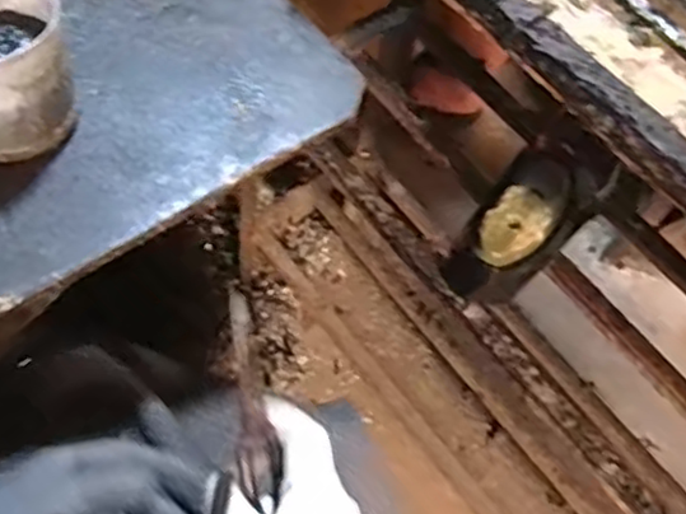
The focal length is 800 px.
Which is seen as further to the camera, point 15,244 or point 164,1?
point 164,1

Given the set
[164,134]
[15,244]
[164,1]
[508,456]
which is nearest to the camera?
[15,244]

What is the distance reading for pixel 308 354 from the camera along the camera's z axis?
1.25 m

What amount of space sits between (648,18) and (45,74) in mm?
395

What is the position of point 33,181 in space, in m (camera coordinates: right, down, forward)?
(-0.204, -0.050, 0.512)

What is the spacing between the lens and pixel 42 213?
50.2cm

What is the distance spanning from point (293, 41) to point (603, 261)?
97.4cm

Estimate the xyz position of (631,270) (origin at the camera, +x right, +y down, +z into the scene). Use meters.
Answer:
(0.493, 0.019, 1.407)

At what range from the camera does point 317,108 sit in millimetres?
563

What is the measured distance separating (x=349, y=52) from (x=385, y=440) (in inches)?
23.16

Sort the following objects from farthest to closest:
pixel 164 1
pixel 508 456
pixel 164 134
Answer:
pixel 508 456
pixel 164 1
pixel 164 134

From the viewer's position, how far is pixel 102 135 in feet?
1.73

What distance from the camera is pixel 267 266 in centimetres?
128.1

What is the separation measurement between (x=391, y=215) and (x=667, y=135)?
0.34 metres

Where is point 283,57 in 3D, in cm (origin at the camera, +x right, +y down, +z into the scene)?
(-4.5, -14.9, 58.1)

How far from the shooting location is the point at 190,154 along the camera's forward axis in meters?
0.53

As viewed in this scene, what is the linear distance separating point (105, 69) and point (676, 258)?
0.54 metres

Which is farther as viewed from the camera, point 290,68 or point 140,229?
point 290,68

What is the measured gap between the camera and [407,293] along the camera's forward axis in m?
1.08

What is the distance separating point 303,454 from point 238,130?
220 mm

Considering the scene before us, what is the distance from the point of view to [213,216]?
1.30 metres

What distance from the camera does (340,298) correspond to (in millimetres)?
1297

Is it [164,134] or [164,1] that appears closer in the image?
[164,134]
